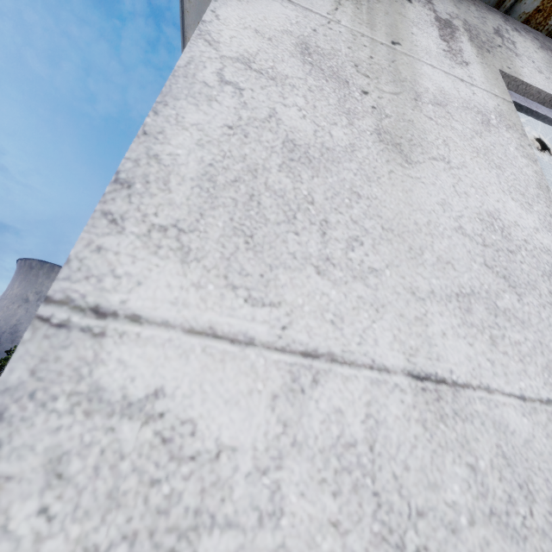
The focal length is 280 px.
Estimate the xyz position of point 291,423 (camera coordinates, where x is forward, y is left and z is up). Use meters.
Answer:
(0.47, -0.03, -0.25)

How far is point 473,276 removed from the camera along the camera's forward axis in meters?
0.75

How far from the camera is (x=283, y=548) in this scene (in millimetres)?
396

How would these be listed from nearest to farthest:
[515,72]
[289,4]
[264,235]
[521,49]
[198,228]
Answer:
1. [198,228]
2. [264,235]
3. [289,4]
4. [515,72]
5. [521,49]

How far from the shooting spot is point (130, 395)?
0.42m

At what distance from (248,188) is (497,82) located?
1.58 m

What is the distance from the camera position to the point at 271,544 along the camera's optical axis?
395 mm

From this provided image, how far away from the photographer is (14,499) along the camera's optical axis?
0.34 meters

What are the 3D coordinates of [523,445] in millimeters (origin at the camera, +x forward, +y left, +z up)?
(575, -517, -353)

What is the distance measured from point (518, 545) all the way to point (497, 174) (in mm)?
1062

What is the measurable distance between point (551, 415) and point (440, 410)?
1.01ft

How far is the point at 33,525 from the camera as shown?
13.3 inches

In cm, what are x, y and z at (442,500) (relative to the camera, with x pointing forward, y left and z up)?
(48, -29, -39)

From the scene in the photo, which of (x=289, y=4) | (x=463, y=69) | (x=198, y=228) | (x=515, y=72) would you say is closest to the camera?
(x=198, y=228)

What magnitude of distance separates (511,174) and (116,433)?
1.42 meters

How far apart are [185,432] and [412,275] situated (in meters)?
0.60

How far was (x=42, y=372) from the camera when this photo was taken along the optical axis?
1.32ft

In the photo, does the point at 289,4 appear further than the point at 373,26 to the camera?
No

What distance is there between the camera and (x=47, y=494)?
35 cm

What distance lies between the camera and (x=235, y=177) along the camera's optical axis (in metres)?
0.66

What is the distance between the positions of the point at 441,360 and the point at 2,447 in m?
0.76

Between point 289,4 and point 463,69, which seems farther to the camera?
point 463,69

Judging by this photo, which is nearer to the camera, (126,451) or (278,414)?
(126,451)
